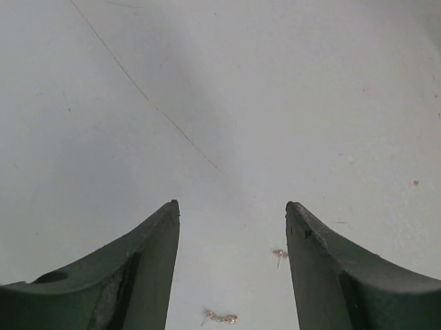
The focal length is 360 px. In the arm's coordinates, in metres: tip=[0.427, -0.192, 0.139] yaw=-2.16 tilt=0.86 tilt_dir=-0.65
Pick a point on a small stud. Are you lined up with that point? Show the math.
Small stud: pixel (279, 255)
Going straight down, the gripper lands at: (222, 185)
Error right in the picture ≈ 0.046 m
Error up in the picture ≈ -0.056 m
Picture right, in the arm's axes = (cos(yaw), sin(yaw)) = (cos(-2.16), sin(-2.16)) = (-0.556, -0.831)
Picture up, in the arm's axes = (-sin(yaw), cos(yaw)) = (0.831, -0.556)
Move = error right × picture right + error up × picture up = 0.046 × (-0.556, -0.831) + (-0.056) × (0.831, -0.556) = (-0.072, -0.007) m
Goal = tip + move = (0.427, -0.192) + (-0.072, -0.007) = (0.355, -0.199) m
Distance to move = √((-0.072)² + (-0.007)²) = 0.072 m
Lined up (within 0.02 m)? 0.072 ≥ 0.02, so no
